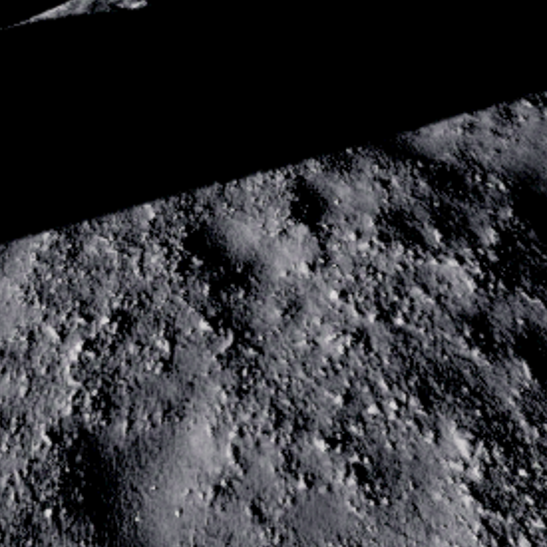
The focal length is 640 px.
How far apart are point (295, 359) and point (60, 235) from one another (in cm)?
277

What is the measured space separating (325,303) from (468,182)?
183 cm

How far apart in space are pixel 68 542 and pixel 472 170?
4413 mm

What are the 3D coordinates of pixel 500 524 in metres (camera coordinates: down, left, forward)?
(1.34, -1.23, 4.05)

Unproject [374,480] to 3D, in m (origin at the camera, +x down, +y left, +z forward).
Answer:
(1.21, -0.58, 4.29)

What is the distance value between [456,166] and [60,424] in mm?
4068

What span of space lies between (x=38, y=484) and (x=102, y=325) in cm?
131

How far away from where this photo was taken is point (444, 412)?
14.8 ft

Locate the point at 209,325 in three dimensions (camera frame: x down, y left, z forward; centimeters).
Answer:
(38, 54, 522)

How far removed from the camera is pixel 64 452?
4.66 meters

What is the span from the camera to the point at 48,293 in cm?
567

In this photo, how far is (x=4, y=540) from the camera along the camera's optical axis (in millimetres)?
4324

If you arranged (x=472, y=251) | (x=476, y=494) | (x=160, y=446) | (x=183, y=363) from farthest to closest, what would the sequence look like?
(x=472, y=251) → (x=183, y=363) → (x=160, y=446) → (x=476, y=494)

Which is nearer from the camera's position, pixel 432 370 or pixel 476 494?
pixel 476 494

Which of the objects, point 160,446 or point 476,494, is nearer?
point 476,494

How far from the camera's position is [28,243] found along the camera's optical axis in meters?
6.16

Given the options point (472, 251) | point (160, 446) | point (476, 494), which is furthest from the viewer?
point (472, 251)

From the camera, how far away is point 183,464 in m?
4.50

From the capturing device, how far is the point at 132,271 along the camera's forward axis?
225 inches

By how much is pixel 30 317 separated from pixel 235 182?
2.33m

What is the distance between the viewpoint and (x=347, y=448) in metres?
4.43

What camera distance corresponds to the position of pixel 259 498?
430cm
